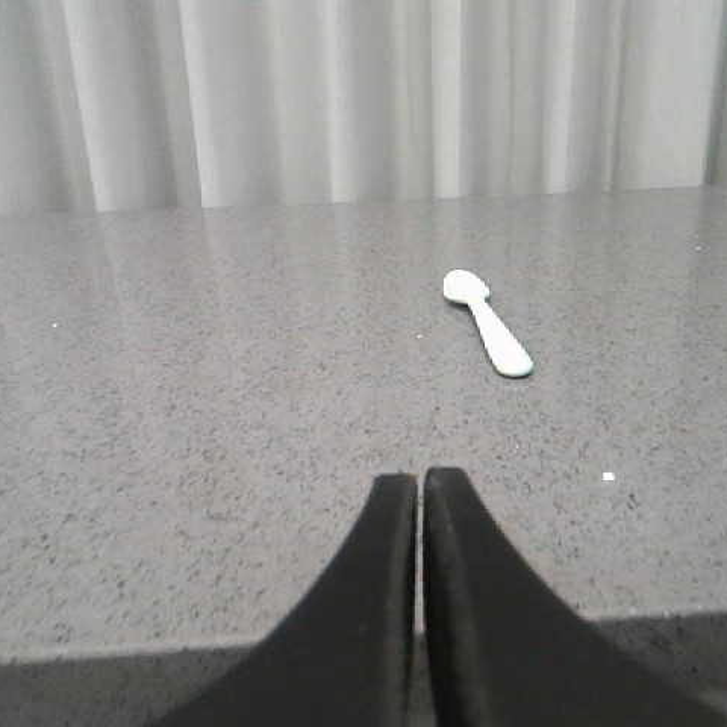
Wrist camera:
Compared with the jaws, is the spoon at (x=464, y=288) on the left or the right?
Right

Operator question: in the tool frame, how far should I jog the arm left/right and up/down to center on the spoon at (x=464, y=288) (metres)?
Right: 0.042m, down: 0.097m

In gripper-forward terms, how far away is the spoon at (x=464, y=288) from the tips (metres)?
0.409m

